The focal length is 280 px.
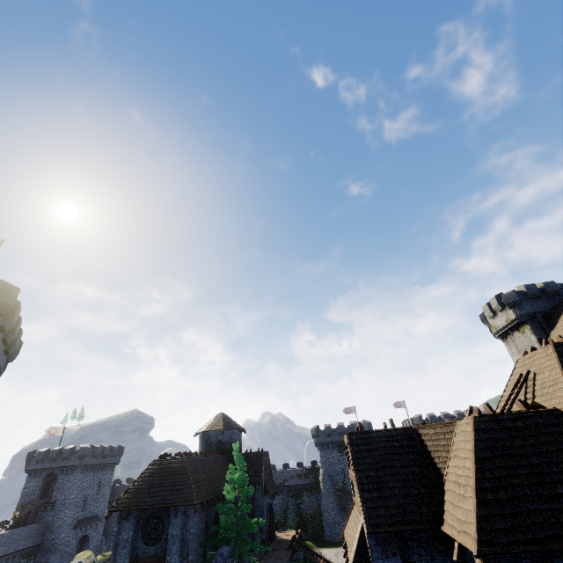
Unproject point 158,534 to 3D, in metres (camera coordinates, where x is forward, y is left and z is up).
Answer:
(21.28, 9.28, -19.12)

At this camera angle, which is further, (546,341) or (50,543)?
(50,543)

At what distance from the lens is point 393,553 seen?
9.52m

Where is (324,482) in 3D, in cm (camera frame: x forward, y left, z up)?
(5109, -774, -3648)

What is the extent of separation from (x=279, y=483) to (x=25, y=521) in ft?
135

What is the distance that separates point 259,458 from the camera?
33.8 meters

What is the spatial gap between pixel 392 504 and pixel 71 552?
62.2 metres

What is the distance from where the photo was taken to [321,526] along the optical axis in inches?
1999

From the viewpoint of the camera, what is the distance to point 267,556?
28.0 meters

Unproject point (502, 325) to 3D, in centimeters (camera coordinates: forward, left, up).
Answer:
(3647, -2866, -576)

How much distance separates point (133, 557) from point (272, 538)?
18082 millimetres

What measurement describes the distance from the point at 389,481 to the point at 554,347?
1051cm

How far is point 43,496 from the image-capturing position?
157 feet

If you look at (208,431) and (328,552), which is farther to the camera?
(328,552)

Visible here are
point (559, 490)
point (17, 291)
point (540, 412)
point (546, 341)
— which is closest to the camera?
point (559, 490)

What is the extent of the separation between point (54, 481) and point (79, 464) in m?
9.86

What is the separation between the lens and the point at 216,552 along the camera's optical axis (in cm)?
2034

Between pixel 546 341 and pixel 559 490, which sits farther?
pixel 546 341

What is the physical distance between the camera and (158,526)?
70.6 feet

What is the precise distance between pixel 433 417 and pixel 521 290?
30848 mm

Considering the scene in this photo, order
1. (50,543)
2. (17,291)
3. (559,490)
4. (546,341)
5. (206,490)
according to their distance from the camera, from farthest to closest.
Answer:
1. (50,543)
2. (206,490)
3. (17,291)
4. (546,341)
5. (559,490)

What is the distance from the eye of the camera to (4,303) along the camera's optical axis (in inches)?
648

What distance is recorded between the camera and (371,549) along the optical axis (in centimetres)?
999
